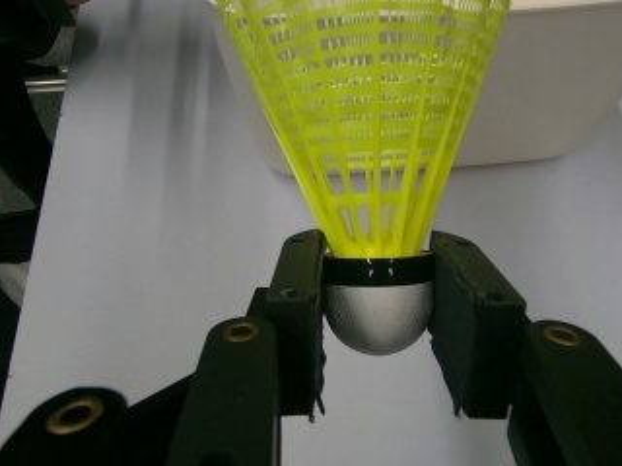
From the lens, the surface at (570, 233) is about 29.2 cm away.
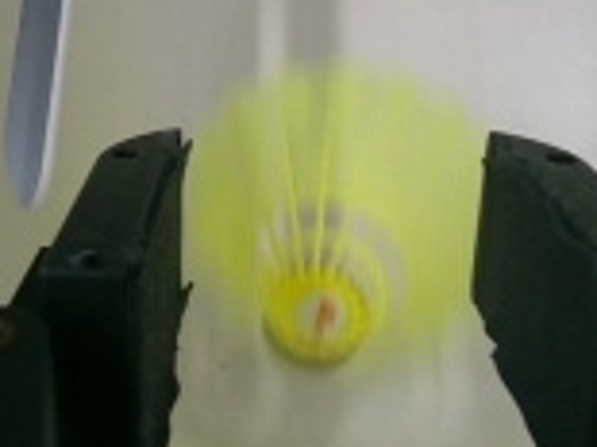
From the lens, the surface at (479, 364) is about 24.1 cm away.
